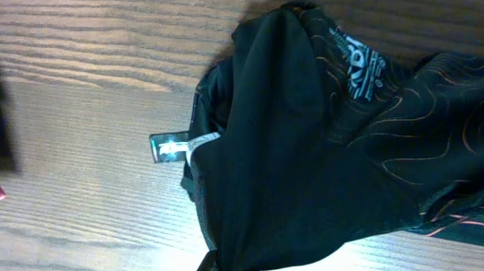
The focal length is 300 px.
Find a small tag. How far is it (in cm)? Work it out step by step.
Position in the image: (168, 144)
Endpoints: (168, 133), (170, 161)
Size in the image = √((170 − 168)² + (161 − 133)²) = 28 px
True size ≈ 3.0 cm
Depth = focal length × true size ÷ size in the image = 300 × 3.0 ÷ 28 = 32.1 cm
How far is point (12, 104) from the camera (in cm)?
32.8
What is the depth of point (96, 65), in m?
0.298
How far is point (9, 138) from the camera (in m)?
0.342
